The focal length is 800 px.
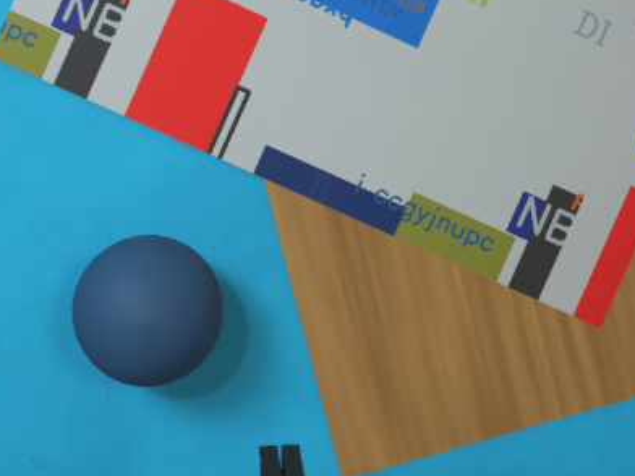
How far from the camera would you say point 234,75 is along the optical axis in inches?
9.65

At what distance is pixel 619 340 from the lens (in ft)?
0.890

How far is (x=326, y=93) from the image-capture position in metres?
0.250

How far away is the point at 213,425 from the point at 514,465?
0.098 meters

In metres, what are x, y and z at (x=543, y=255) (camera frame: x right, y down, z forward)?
(0.071, 0.005, 0.265)

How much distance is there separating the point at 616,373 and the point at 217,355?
0.421 feet

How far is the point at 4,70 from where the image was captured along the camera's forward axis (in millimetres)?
236

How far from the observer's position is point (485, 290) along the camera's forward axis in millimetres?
263

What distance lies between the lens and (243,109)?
0.246m

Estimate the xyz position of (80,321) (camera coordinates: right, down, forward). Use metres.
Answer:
(-0.064, 0.022, 0.212)

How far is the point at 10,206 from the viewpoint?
0.785ft

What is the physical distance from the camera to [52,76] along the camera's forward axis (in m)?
0.237

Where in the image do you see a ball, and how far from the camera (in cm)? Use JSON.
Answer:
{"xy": [148, 311], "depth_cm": 20.6}
